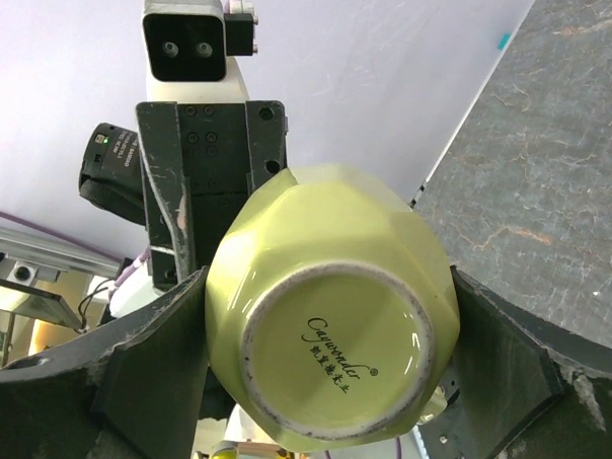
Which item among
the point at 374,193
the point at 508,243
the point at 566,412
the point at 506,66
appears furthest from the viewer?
the point at 506,66

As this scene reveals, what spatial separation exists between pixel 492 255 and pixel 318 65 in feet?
1.31

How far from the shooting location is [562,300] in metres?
0.41

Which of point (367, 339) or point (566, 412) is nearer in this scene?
point (566, 412)

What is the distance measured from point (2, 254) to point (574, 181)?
892 millimetres

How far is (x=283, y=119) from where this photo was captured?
0.24 m

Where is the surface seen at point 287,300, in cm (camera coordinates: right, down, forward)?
(-0.4, 1.7, 10.3)

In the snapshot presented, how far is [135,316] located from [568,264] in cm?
43.2

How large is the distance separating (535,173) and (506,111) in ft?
0.42

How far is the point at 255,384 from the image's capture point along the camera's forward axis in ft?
0.35

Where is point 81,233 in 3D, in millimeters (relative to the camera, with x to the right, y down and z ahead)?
(-403, 7, 817)

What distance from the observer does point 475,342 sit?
0.11 m

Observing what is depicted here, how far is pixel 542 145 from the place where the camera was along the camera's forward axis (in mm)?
499

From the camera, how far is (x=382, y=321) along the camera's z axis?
105 mm

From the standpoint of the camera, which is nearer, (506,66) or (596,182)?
(596,182)

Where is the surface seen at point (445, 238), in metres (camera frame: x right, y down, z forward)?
(0.205, 0.013, 0.629)

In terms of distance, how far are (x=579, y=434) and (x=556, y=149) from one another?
49.1cm

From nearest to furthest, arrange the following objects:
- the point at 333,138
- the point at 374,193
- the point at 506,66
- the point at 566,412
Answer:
the point at 566,412 < the point at 374,193 < the point at 506,66 < the point at 333,138

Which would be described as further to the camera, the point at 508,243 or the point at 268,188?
the point at 508,243

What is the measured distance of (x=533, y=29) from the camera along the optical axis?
0.58 metres

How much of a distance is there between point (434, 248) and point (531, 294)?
38.9 centimetres

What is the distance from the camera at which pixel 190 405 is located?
12.0 cm

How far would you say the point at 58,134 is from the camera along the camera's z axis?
0.72 metres
